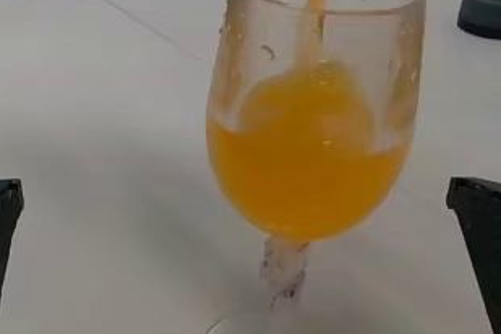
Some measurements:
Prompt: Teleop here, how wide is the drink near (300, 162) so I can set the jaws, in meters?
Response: About 0.056 metres, judging by the image.

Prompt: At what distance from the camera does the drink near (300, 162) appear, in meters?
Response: Approximately 0.198 metres.

